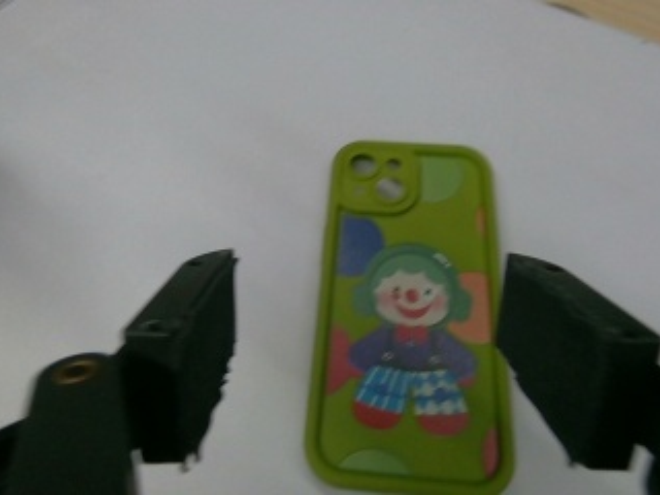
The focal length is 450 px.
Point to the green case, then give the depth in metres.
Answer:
(411, 318), 0.190 metres

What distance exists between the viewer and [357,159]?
0.744ft

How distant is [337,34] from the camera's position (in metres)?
0.269

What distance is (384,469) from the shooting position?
0.165 meters

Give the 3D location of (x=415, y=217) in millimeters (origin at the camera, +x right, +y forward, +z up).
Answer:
(40, 211, 14)

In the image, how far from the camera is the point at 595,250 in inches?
7.85

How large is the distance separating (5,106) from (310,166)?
18.8cm

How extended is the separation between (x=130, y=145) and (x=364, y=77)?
134 millimetres

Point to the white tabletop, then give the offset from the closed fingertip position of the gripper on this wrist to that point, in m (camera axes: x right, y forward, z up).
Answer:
(93, 155), offset (-0.135, 0.126, 0.056)

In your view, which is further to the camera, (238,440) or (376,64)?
(376,64)

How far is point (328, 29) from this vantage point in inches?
10.69

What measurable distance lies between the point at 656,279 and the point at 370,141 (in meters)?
0.143

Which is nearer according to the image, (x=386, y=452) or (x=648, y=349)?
(x=648, y=349)

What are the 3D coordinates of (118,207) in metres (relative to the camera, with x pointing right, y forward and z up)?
(-0.107, 0.224, 0.020)

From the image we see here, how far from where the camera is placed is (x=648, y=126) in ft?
0.743

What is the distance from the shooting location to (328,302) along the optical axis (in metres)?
0.195

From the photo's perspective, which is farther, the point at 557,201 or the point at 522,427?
the point at 557,201

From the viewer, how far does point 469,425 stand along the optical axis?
0.560ft

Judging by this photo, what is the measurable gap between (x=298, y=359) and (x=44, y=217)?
150 mm
